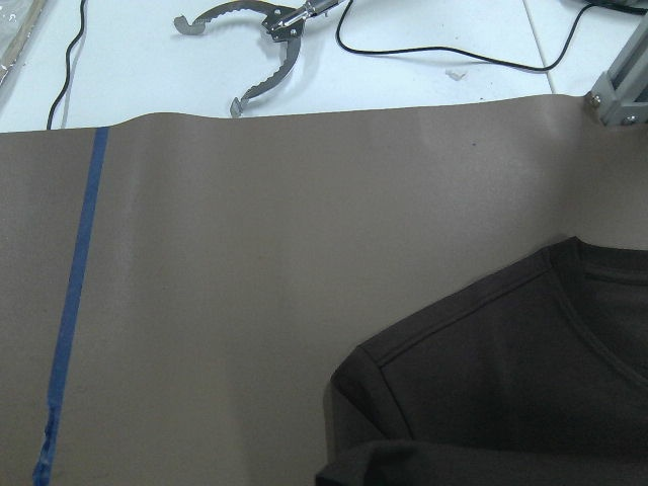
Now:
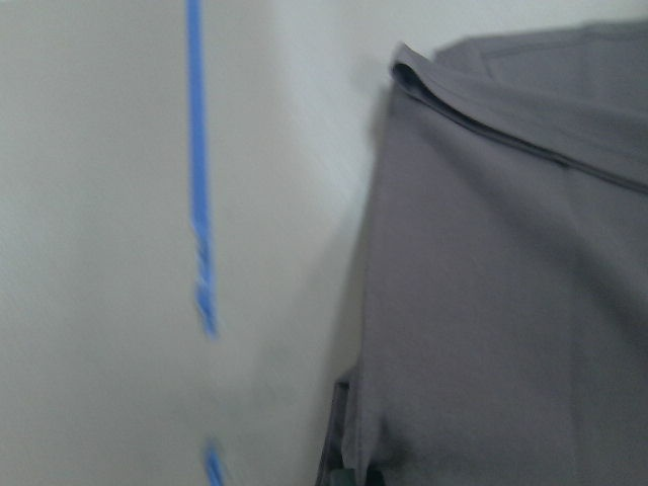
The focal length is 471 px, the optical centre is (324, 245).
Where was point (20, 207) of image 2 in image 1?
out of view
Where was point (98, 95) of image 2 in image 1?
out of view
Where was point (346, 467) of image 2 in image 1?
out of view
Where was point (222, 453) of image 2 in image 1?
out of view
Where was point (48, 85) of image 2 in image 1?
out of view
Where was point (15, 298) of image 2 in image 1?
out of view
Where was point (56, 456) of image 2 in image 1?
out of view
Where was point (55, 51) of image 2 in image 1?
out of view
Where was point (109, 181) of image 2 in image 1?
out of view
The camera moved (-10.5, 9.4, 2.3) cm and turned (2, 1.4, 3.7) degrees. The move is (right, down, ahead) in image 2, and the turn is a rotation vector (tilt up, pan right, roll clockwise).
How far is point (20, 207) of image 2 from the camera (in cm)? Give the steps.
Match in image 1: out of view, so can't triangulate
Depth by eye ≈ 27.3 cm
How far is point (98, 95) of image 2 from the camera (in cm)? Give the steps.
Match in image 1: out of view, so can't triangulate
Depth by eye ≈ 30.7 cm
